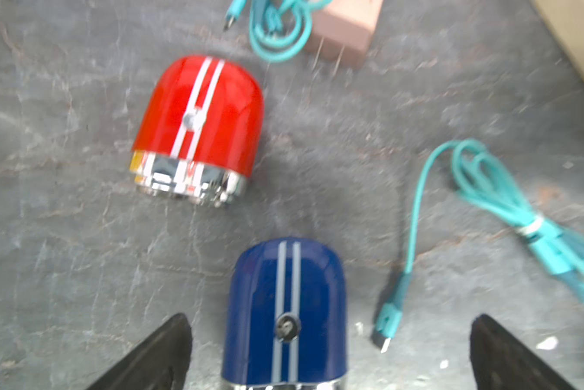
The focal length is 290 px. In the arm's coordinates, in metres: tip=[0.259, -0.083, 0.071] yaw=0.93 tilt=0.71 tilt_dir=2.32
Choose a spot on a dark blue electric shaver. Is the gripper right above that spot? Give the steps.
Dark blue electric shaver: at (285, 323)
Where the gripper would land: (319, 298)
Error right in the image ≈ -0.015 m
Error up in the image ≈ -0.009 m
Image right, in the arm's axes = (cos(yaw), sin(yaw)) = (cos(0.93), sin(0.93)) = (0.598, 0.802)
Image up, in the arm's axes = (-sin(yaw), cos(yaw)) = (-0.802, 0.598)
Move = error right * image right + error up * image up = -0.015 * (0.598, 0.802) + (-0.009) * (-0.802, 0.598) = (-0.002, -0.017) m
Target = tip + move = (0.259, -0.083) + (-0.002, -0.017) = (0.257, -0.100) m
Distance to move = sqrt((-0.002)^2 + (-0.017)^2) = 0.017 m
Lined up (within 0.02 m)? 0.017 < 0.02, so yes
